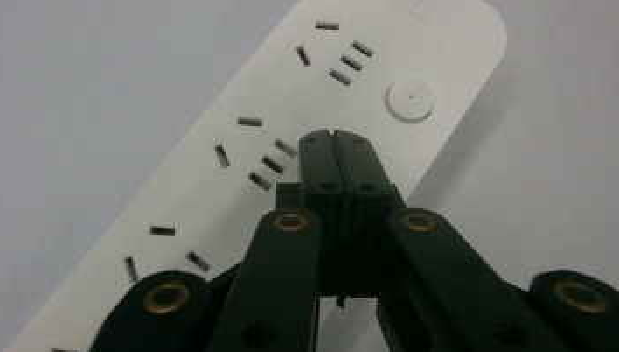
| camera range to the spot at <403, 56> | 124 millimetres. |
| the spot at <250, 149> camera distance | 116 millimetres. |
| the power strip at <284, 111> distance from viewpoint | 119 millimetres. |
